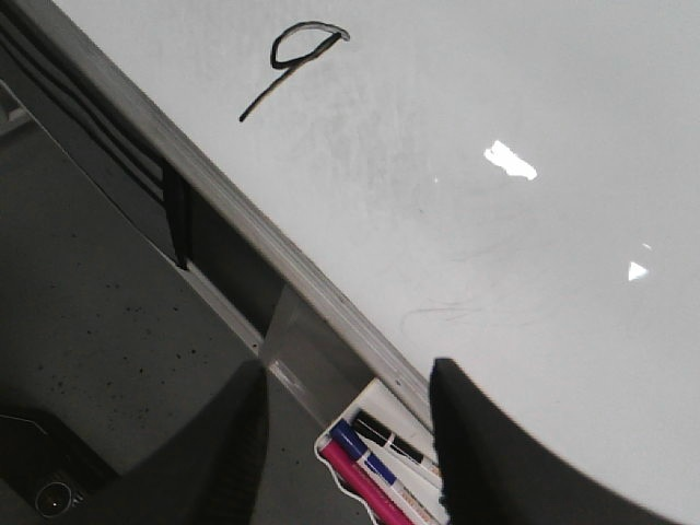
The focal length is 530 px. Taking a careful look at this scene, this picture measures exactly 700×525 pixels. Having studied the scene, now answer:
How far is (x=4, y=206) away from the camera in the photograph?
3.643 ft

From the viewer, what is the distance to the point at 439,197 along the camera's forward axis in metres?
0.278

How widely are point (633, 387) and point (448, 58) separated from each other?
183 millimetres

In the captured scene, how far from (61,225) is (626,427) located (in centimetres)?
114.1

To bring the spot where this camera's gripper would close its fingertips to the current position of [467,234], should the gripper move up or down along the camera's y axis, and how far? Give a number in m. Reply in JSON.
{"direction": "up", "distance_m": 0.040}

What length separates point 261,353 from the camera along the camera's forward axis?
0.652 metres

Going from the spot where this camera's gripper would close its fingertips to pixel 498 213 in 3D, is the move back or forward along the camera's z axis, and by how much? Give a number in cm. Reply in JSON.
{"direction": "forward", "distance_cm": 15.1}

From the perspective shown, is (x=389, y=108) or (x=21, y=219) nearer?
(x=389, y=108)

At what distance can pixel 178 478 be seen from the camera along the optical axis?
0.233ft

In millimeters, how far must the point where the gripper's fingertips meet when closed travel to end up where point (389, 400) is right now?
335

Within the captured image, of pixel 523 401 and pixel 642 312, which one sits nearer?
pixel 642 312

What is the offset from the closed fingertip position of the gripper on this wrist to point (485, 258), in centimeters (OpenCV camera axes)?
(6.6, -2.8, 15.8)

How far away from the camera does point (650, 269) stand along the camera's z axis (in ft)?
0.814

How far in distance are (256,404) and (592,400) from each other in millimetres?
227

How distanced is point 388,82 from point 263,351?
443 mm

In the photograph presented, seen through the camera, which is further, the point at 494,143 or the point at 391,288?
the point at 391,288

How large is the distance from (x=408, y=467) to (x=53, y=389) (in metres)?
0.826

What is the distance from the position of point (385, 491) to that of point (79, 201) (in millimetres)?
996

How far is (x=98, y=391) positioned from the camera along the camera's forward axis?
1.012 m

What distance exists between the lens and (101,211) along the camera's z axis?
1.153 meters

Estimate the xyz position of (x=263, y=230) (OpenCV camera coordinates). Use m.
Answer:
(-0.054, -0.012, 0.319)

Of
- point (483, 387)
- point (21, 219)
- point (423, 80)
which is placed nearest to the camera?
point (423, 80)

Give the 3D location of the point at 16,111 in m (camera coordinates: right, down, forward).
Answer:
(-0.686, -0.285, 1.097)

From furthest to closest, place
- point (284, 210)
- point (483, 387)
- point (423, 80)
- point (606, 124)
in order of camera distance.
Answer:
point (284, 210), point (483, 387), point (423, 80), point (606, 124)

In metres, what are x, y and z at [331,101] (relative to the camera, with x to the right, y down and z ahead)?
(-0.012, -0.080, 0.288)

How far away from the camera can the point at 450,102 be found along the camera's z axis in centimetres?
26.5

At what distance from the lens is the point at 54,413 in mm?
978
